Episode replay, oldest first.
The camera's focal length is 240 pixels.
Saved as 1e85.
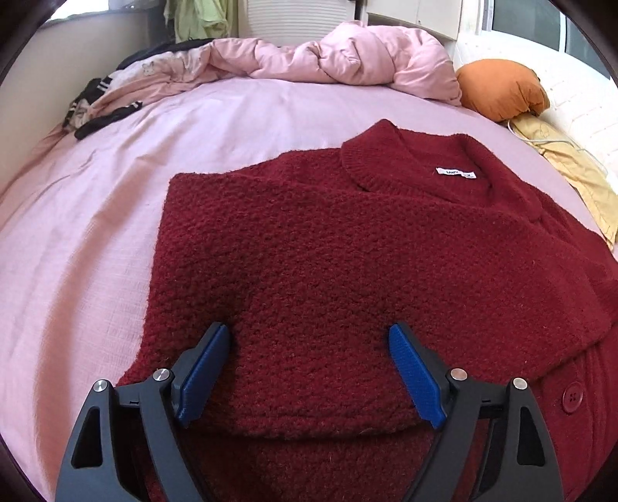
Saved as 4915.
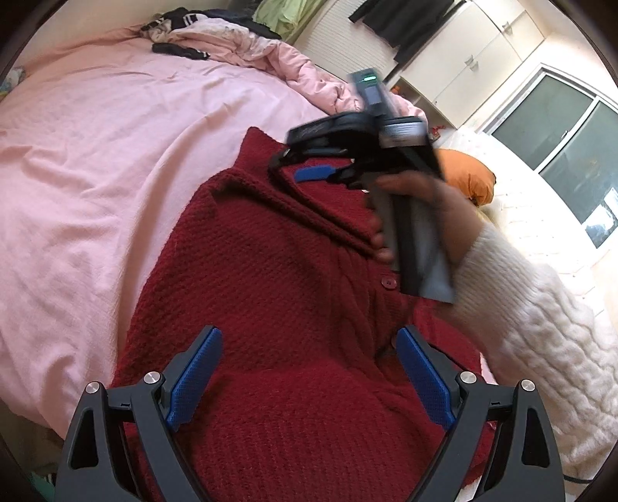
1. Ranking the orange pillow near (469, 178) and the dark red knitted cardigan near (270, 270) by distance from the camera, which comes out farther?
the orange pillow
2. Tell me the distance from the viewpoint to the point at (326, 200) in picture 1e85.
5.7 inches
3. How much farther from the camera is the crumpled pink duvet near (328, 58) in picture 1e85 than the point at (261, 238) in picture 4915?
8.6 inches
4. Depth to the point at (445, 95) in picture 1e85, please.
18.8 inches
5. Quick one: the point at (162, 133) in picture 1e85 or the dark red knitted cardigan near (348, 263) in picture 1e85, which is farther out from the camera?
the point at (162, 133) in picture 1e85
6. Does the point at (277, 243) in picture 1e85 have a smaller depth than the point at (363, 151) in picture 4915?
yes
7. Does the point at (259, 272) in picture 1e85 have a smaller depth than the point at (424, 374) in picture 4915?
no
